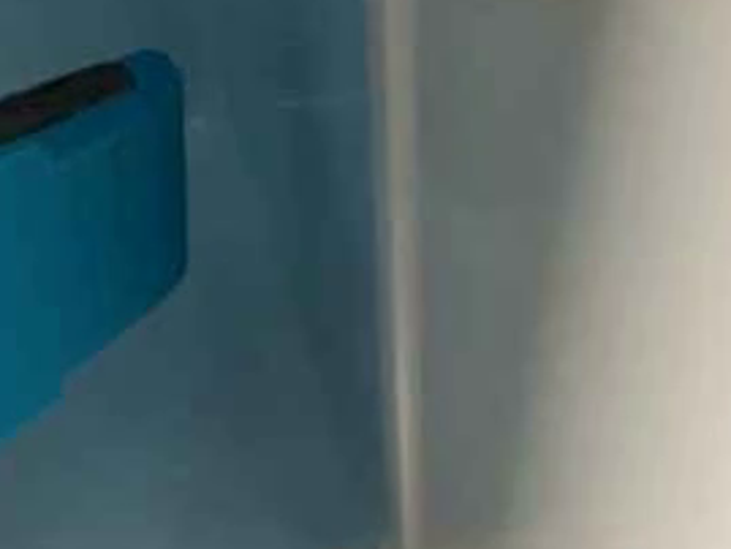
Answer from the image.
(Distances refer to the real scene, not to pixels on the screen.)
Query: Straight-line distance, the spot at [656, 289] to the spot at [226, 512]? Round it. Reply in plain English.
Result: It's about 5 inches.
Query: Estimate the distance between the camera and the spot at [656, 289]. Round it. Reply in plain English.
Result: Estimated at 3 inches.
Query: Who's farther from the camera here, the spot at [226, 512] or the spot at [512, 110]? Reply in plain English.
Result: The spot at [226, 512] sits farther back.
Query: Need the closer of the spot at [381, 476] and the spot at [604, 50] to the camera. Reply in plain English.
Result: The spot at [604, 50], I think.
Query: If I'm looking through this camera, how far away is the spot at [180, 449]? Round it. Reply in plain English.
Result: Its depth is about 8 inches.
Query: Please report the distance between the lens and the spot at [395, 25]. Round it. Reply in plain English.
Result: It's 5 inches away.
